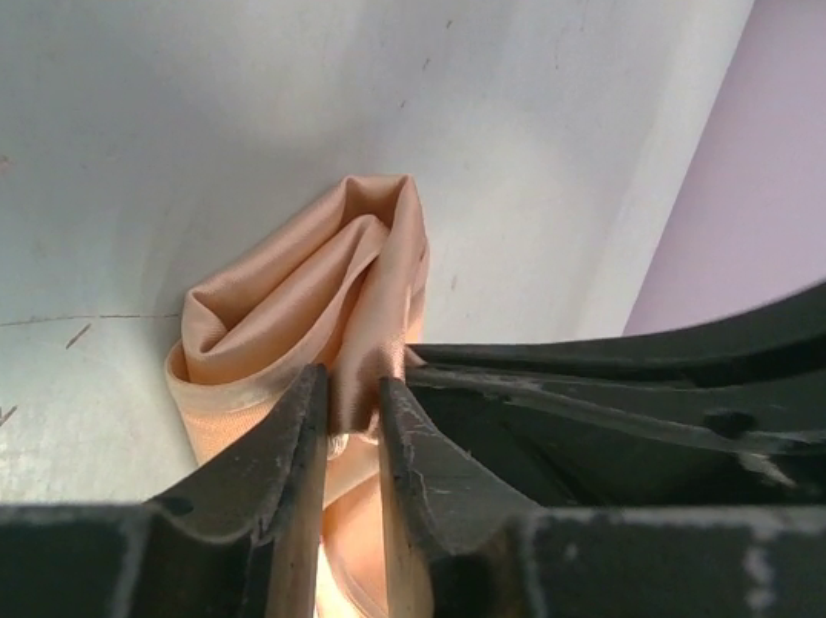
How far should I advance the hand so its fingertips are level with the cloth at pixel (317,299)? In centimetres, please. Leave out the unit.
1.9
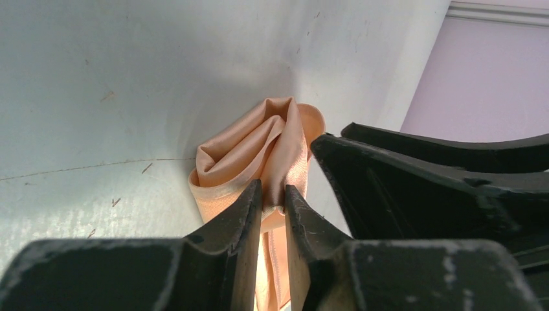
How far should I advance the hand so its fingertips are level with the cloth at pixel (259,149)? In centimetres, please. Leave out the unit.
2.2
